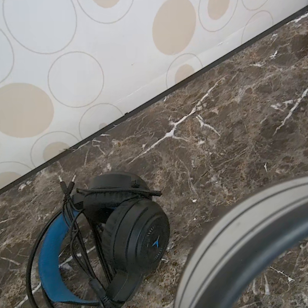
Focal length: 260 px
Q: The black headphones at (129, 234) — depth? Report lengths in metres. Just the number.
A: 0.313
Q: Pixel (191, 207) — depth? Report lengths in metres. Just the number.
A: 0.418
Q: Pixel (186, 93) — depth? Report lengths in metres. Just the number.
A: 0.570
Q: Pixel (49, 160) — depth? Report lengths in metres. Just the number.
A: 0.575
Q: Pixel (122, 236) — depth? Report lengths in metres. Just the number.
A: 0.315
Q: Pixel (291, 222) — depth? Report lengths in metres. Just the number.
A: 0.061
